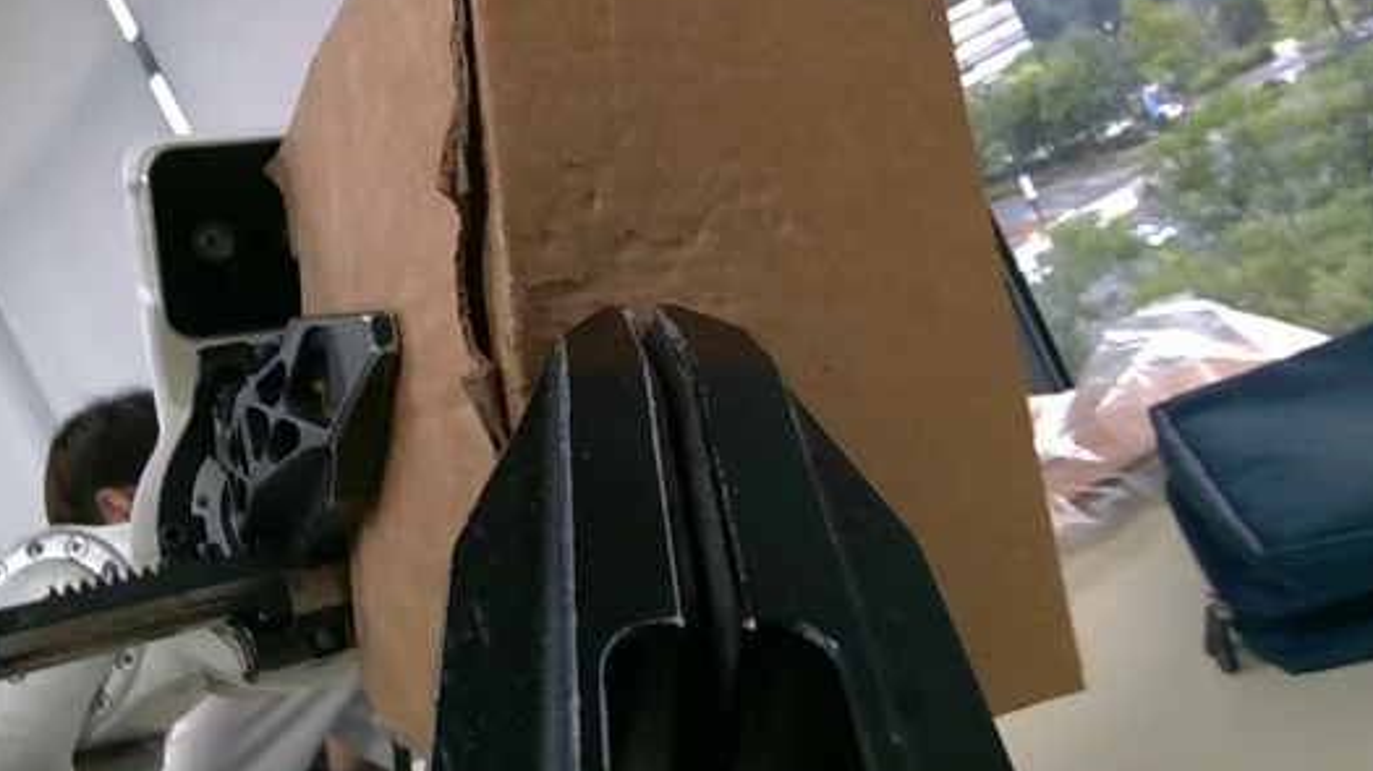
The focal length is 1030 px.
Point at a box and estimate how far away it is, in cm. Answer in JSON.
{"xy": [610, 77], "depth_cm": 10.9}
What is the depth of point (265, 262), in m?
0.208
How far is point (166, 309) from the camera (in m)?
0.200
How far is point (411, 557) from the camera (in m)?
0.131
